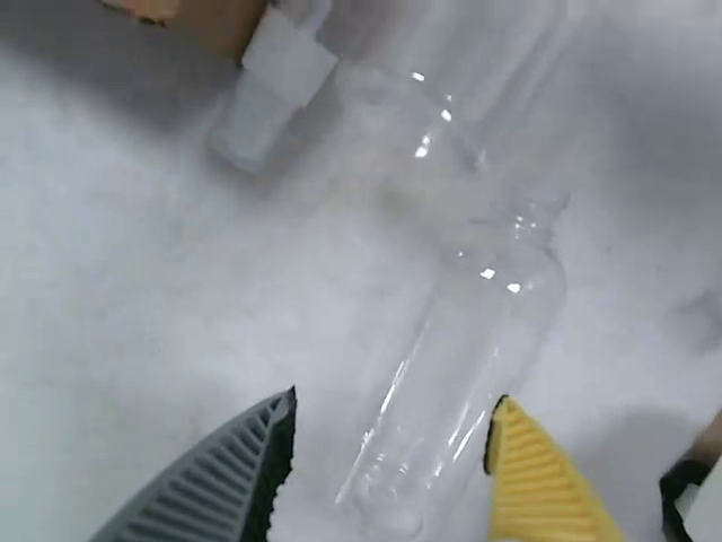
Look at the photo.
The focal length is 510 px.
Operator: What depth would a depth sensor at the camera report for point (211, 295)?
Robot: About 18.2 centimeters from the camera.
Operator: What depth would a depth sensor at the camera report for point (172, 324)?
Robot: About 18.8 centimeters from the camera.
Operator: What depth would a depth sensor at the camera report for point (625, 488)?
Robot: About 18.9 centimeters from the camera.
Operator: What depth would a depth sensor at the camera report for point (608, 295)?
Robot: About 16.3 centimeters from the camera.
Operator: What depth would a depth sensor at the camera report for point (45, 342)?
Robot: About 19.9 centimeters from the camera.
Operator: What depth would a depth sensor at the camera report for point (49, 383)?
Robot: About 20.6 centimeters from the camera.
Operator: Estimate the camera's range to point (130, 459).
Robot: The depth is 21.5 centimeters.
